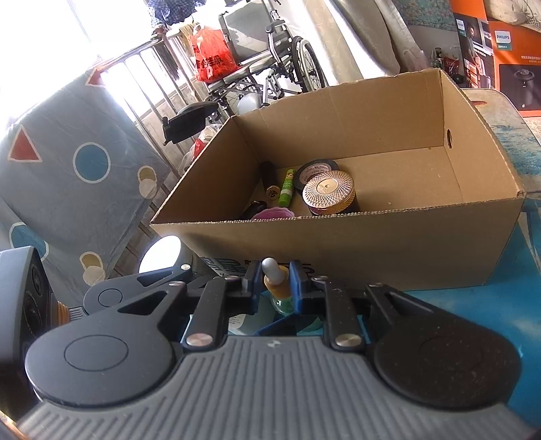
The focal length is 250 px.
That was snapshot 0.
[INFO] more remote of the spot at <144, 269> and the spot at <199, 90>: The spot at <199, 90>
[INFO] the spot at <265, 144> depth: 0.394 m
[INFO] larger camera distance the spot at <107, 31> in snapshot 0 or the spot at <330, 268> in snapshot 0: The spot at <107, 31> in snapshot 0
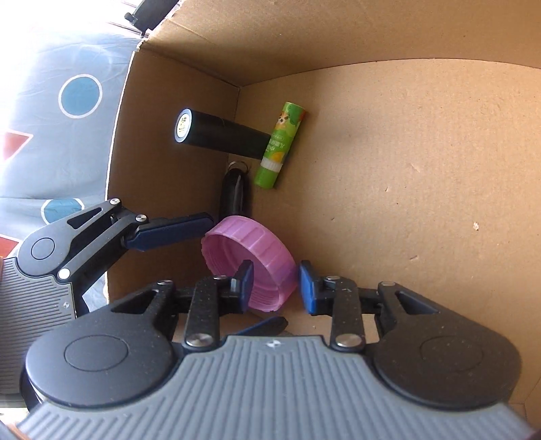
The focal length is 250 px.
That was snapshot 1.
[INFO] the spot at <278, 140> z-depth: 0.186 m
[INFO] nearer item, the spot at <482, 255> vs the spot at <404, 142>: The spot at <482, 255>
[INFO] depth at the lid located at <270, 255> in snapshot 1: 0.143 m
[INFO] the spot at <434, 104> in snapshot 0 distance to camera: 0.254 m
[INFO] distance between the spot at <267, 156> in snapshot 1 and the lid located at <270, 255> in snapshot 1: 0.082 m
